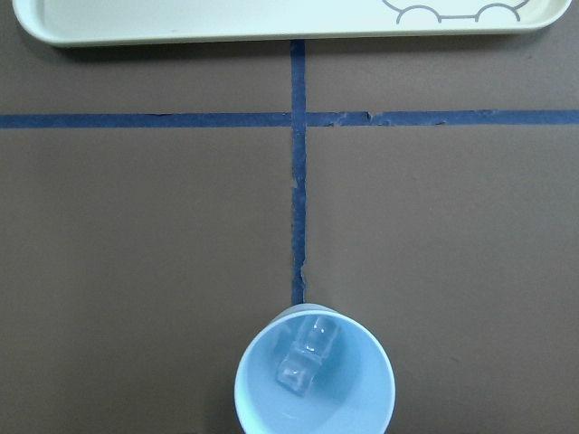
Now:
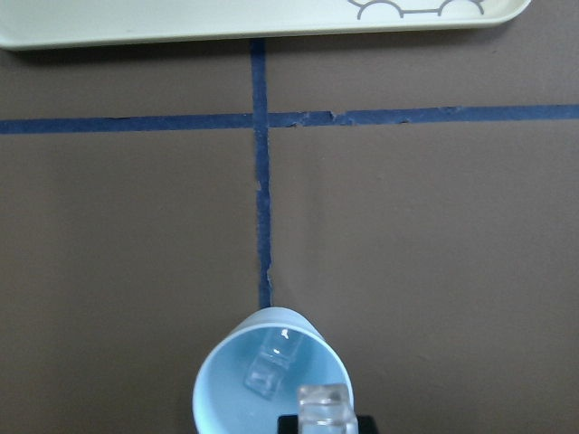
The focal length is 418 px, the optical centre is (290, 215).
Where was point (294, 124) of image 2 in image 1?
[332, 123]
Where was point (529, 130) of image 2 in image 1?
[564, 135]
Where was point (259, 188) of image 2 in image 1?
[295, 185]
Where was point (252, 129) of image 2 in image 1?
[290, 128]
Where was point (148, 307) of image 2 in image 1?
[183, 301]
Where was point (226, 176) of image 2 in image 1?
[263, 173]
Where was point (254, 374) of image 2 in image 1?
[286, 370]
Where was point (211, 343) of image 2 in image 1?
[243, 338]
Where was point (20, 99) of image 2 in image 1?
[65, 93]
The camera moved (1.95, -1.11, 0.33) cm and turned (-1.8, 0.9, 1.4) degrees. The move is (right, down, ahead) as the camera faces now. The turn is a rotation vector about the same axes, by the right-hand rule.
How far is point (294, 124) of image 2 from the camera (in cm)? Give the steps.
In image 1: (332, 123)
Lens distortion: small
With the camera's turn undone = (332, 123) rotated by (1.8, -0.9, -1.4) degrees = (323, 108)
Parallax in x = 323 - 294 = 29 px
Pixels from centre = 323 - 290 = 33 px
Depth = (focal length × move right - pixels from centre × move ahead) / parallax = (418 × 1.95 - 33 × 0.33) / 29 = (815.1 - 10.89) / 29 = 804.21 / 29 = 27.7 cm
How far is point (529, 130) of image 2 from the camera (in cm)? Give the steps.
In image 1: (564, 135)
Lens distortion: small
With the camera's turn undone = (564, 135) rotated by (1.8, -0.9, -1.4) degrees = (554, 116)
Parallax in x = 554 - 529 = 25 px
Pixels from centre = 554 - 290 = 264 px
Depth = (focal length × move right - pixels from centre × move ahead) / parallax = (418 × 1.95 - 264 × 0.33) / 25 = (815.1 - 87.12) / 25 = 727.98 / 25 = 29.1 cm
